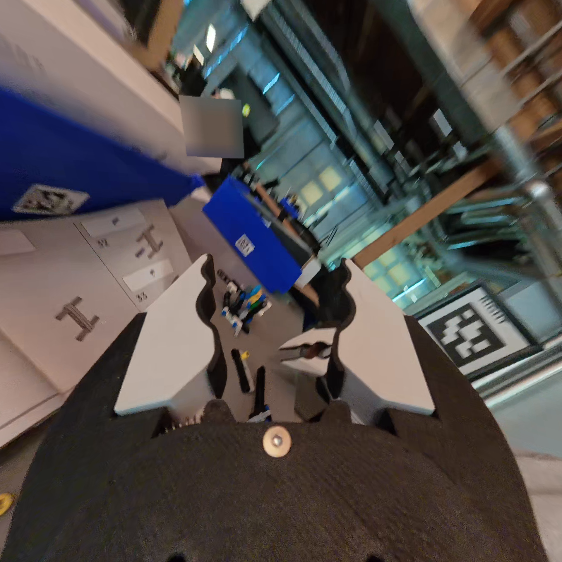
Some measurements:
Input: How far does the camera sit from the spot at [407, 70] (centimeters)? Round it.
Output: 320 cm
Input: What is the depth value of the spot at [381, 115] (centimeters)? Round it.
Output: 411 cm
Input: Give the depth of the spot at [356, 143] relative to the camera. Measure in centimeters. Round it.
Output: 499 cm
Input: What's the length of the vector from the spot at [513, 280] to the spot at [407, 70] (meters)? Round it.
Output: 3.06 m
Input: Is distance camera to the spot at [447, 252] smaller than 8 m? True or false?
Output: true
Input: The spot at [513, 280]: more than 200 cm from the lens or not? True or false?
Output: true
